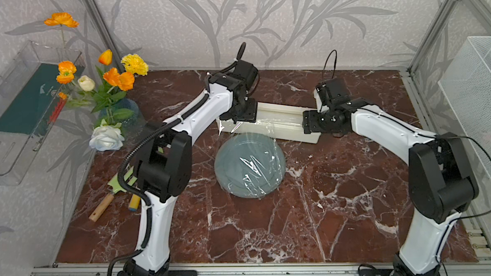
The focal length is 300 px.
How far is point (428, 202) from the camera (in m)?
0.51
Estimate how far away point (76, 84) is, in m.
0.76
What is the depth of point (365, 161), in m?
0.97
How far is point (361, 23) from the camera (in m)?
1.12
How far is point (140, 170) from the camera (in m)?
0.56
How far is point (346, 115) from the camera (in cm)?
69.2
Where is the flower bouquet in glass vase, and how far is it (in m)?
(109, 98), 0.854 m
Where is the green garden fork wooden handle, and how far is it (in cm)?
(106, 201), 88.0 cm
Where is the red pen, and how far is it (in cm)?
(59, 107), 70.8 cm
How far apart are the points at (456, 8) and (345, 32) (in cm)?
35.9
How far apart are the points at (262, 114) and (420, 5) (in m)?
0.67
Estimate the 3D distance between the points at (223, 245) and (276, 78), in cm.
63.2
